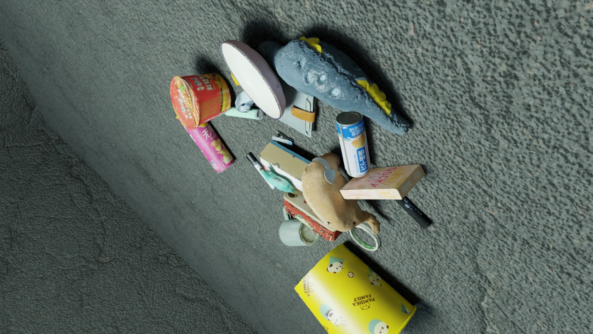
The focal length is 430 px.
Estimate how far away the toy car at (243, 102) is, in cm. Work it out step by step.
Opposite edges: (237, 95), (249, 109)
Actual span across the line of sight ≈ 4.6 cm
Apparent span = √((249 − 237)² + (109 − 95)²) = 18 px
Depth = focal length × actual span ÷ apparent span = 430 × 4.6 ÷ 18 = 109.9 cm
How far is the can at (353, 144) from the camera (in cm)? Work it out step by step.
Opposite edges: (348, 111), (358, 177)
Actual span across the line of sight ≈ 13.3 cm
Apparent span = √((358 − 348)² + (177 − 111)²) = 67 px
Depth = focal length × actual span ÷ apparent span = 430 × 13.3 ÷ 67 = 85.4 cm
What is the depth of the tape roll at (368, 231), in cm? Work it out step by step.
Opposite edges: (355, 227), (377, 250)
Actual span across the line of sight ≈ 8.0 cm
Apparent span = √((377 − 355)² + (250 − 227)²) = 32 px
Depth = focal length × actual span ÷ apparent span = 430 × 8.0 ÷ 32 = 107.5 cm
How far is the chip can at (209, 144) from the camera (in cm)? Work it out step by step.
Opposite edges: (184, 126), (217, 172)
Actual span across the line of sight ≈ 17.5 cm
Apparent span = √((217 − 184)² + (172 − 126)²) = 57 px
Depth = focal length × actual span ÷ apparent span = 430 × 17.5 ÷ 57 = 132.0 cm
